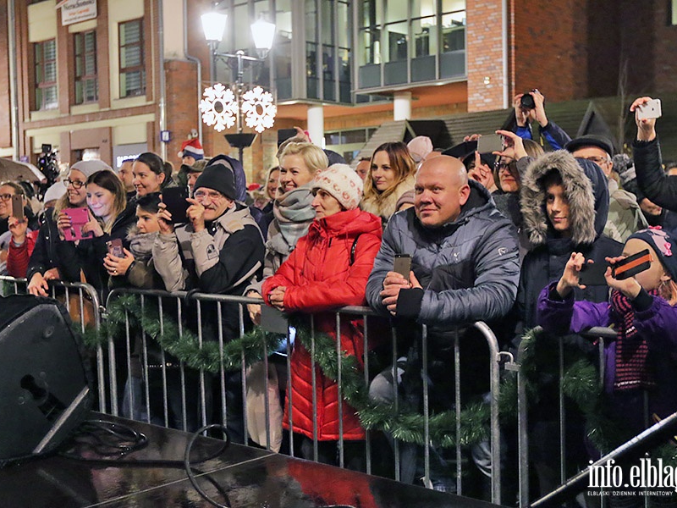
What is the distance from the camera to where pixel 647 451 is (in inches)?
85.9

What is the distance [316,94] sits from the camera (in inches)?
1103

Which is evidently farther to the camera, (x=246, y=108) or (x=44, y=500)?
(x=246, y=108)

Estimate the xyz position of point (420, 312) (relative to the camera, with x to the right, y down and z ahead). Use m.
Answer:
(0.37, 0.27, 3.98)

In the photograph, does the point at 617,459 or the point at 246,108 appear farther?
the point at 246,108

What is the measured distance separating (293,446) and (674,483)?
2.10 m

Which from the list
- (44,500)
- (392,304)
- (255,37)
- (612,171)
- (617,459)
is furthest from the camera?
(255,37)

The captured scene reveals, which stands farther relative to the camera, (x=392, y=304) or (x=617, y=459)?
(x=392, y=304)

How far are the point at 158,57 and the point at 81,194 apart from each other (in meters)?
21.8

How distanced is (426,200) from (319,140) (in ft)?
77.9

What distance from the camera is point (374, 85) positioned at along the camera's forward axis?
25.6m

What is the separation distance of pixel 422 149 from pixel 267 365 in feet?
9.10

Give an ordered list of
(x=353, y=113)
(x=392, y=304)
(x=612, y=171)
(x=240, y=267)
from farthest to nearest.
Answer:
(x=353, y=113)
(x=612, y=171)
(x=240, y=267)
(x=392, y=304)

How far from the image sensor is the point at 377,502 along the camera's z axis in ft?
10.4

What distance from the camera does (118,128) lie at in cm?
2899

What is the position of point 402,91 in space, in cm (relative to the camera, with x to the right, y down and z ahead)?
(176, -449, 2393)

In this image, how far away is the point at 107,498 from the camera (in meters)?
3.35

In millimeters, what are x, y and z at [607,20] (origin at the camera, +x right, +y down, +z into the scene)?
(6811, -5910, 22011)

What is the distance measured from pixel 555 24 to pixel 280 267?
49.7 feet

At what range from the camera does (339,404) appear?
176 inches

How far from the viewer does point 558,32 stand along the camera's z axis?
60.5 feet

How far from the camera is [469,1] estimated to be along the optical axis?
16868 millimetres

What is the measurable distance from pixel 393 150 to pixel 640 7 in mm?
19475
